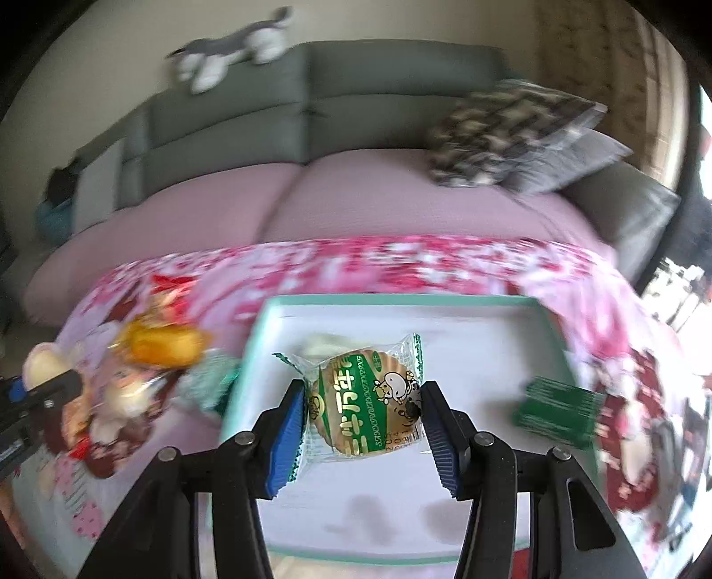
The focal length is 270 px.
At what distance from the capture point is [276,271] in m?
0.354

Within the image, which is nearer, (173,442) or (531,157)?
(173,442)

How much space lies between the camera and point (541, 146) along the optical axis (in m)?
0.376

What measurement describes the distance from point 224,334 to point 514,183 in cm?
58.9

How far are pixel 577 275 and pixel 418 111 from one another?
74.2 centimetres

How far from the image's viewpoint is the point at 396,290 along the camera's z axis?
1.017ft

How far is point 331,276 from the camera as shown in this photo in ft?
1.091

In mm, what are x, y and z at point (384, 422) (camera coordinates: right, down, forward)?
(9, 42, 101)

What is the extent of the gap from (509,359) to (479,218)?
0.935 feet

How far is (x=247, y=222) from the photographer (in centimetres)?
52.9

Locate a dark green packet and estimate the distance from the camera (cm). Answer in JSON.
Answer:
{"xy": [556, 411], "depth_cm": 16.2}

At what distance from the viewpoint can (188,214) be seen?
0.563 metres

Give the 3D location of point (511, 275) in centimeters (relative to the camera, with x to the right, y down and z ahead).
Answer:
(20.1, -5.1, 32.3)

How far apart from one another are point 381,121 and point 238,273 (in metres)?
0.729

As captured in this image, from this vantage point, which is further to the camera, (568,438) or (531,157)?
(531,157)

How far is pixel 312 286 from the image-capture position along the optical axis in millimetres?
324

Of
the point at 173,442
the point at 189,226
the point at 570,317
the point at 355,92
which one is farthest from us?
the point at 355,92

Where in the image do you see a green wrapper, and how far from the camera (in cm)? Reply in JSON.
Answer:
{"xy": [365, 401], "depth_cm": 10.4}

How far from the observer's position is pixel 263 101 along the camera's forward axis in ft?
2.408
